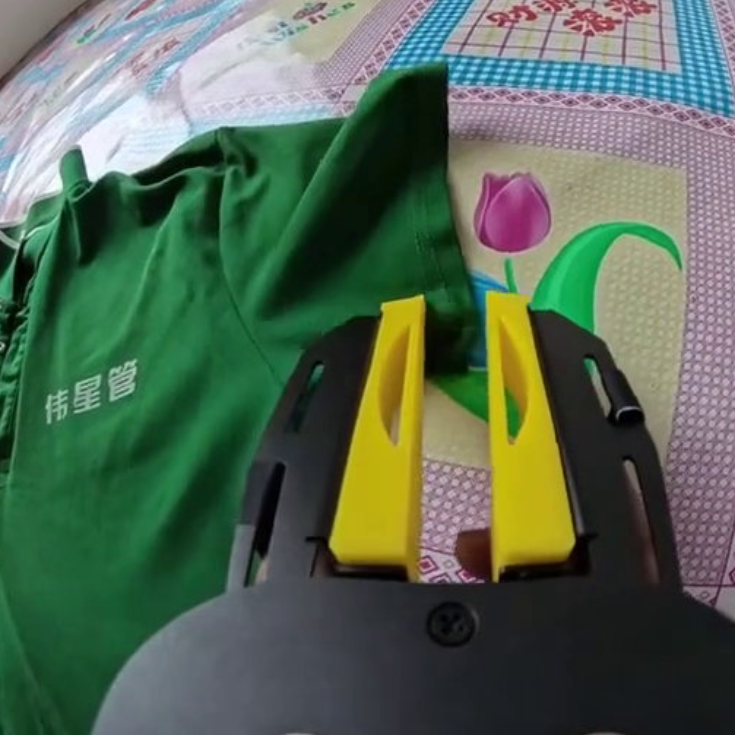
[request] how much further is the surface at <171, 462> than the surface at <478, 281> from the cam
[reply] 3.3 cm.
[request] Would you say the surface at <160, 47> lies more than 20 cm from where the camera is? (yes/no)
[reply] Yes.
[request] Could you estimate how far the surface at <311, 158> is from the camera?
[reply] 23.3 cm.
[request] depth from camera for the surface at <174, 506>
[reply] 20.2 cm.
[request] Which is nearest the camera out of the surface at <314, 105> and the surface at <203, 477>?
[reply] The surface at <203, 477>.
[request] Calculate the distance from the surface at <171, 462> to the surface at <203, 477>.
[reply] 2.6 cm.
